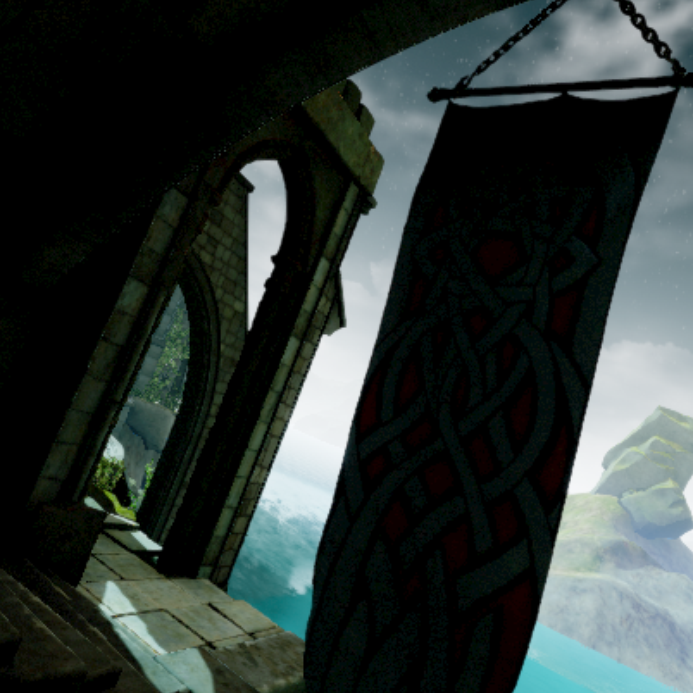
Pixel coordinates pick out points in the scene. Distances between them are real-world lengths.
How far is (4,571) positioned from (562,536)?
2619 inches

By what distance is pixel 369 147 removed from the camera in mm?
9602

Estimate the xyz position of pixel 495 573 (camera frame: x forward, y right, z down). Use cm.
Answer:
(366, 94, 145)

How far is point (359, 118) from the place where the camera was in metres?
9.19

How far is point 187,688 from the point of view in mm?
4930

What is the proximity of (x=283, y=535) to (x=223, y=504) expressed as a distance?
69.1 metres

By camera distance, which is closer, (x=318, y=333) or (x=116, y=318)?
(x=116, y=318)

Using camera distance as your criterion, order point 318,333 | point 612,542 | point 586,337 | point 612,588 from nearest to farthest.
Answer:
1. point 586,337
2. point 318,333
3. point 612,588
4. point 612,542

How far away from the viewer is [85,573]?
280 inches

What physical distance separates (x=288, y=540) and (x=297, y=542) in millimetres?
1163

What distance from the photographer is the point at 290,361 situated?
9.33 meters

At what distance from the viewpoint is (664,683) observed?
39596 millimetres

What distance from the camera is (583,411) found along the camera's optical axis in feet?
11.2

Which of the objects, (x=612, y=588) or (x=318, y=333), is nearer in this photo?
(x=318, y=333)

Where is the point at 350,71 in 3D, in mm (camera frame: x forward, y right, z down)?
(4812, 24, -2431)

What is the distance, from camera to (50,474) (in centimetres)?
596

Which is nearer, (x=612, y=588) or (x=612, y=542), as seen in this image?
(x=612, y=588)

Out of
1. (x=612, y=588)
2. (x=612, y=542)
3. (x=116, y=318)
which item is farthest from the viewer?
(x=612, y=542)

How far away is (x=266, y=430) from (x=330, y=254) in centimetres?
321

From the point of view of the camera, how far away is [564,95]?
402cm

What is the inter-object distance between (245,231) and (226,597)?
27.3 feet

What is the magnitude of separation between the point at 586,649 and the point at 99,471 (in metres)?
41.6

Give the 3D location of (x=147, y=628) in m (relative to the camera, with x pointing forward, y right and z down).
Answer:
(6.35, -2.33, 3.26)
